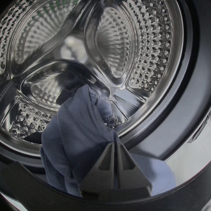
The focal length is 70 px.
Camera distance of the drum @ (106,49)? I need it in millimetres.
roughly 214 mm
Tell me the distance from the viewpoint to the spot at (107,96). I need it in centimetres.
roughly 32.7 cm
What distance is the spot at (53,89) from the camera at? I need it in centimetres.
roughly 23.8 cm
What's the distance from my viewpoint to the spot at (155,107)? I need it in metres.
roughly 0.109 m
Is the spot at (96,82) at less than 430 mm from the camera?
yes
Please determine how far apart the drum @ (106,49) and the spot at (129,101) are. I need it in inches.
roughly 8.0 in
